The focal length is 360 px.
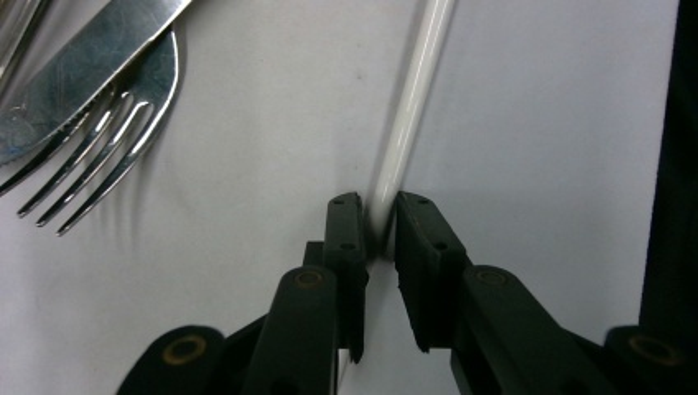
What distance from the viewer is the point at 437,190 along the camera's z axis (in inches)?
4.21

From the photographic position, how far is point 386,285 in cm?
11.1

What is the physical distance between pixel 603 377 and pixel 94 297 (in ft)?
0.442

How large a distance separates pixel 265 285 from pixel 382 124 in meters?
0.062

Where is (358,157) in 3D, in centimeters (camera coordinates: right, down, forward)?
(0.3, -1.2, 10.6)

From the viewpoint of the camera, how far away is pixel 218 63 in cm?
10.3

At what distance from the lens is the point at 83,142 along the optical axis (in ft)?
0.343

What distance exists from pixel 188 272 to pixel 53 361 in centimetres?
5.7

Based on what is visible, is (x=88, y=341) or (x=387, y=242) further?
(x=88, y=341)

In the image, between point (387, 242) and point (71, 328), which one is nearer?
point (387, 242)

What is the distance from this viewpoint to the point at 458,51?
101 millimetres

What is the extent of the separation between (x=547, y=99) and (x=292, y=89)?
2.90 inches

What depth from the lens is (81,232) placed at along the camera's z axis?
0.112 meters

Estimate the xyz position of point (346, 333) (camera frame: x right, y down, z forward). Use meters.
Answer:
(0.000, 0.026, 0.070)

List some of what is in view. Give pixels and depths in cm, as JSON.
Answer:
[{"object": "chopstick", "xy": [409, 124], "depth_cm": 10.4}]

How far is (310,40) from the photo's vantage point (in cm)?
10.2

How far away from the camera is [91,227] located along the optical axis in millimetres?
111
